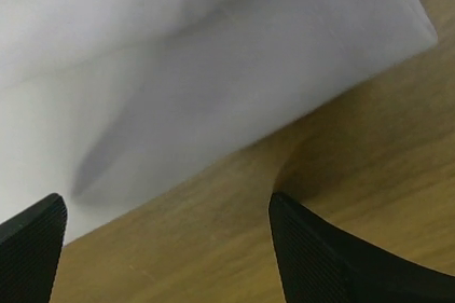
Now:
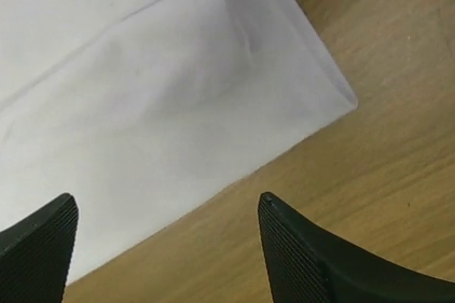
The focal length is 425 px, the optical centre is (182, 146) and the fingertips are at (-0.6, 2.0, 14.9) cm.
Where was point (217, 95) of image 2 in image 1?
[209, 15]
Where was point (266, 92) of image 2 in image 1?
[286, 13]
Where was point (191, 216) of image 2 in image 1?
[171, 195]
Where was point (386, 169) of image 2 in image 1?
out of view
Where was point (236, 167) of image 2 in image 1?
[234, 131]
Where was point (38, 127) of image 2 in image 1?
out of view
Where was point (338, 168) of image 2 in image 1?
[387, 134]
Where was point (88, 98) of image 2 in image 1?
[15, 17]
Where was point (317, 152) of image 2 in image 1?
[359, 109]
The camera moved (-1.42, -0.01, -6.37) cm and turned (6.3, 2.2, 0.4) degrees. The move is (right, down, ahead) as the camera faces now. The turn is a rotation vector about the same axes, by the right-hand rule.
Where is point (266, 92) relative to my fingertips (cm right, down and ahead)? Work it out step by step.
In image 1: (286, 13)
Lens distortion: small
Corrected for the turn = (286, 13) rotated by (-6.3, -2.2, -0.4) degrees = (266, 63)
Disparity in y = 63 − 92 = -29 px
Pixels from centre = 63 − 146 = -83 px
Depth = (focal length × move down − pixels from centre × move ahead) / disparity = (425 × (-0.01) − (-83) × (-6.37)) / (-29) = (-4.25 − 528.71) / (-29) = -532.96 / (-29) = 18.4 cm
Right of the camera = (x − centre x) × depth / focal length = (266 − 182) × 18.4 / 425 = 3.6 cm
Down from the camera = (y − centre y) × depth / focal length = (92 − 146) × 18.4 / 425 = -2.3 cm
From the fingertips = (right, down, depth) − fingertips = (3.6, -2.3, 18.4) − (-0.6, 2.0, 14.9) = (4.2, -4.3, 3.5) cm
Between the fingers? no
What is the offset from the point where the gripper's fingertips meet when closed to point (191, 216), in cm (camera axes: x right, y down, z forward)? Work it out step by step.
In image 1: (171, 195)
Lens distortion: small
Corrected for the turn = (171, 195) rotated by (-6.3, -2.2, -0.4) degrees = (155, 243)
Disparity in x = 155 − 191 = -36 px
Pixels from centre = 155 − 182 = -27 px
Depth = (focal length × move right − pixels from centre × move ahead) / disparity = (425 × (-1.42) − (-27) × (-6.37)) / (-36) = (-603.5 − 171.99) / (-36) = -775.49 / (-36) = 21.5 cm
Right of the camera = (x − centre x) × depth / focal length = (191 − 182) × 21.5 / 425 = 0.5 cm
Down from the camera = (y − centre y) × depth / focal length = (216 − 146) × 21.5 / 425 = 3.5 cm
From the fingertips = (right, down, depth) − fingertips = (0.5, 3.5, 21.5) − (-0.6, 2.0, 14.9) = (1.1, 1.5, 6.6) cm
Between the fingers? no
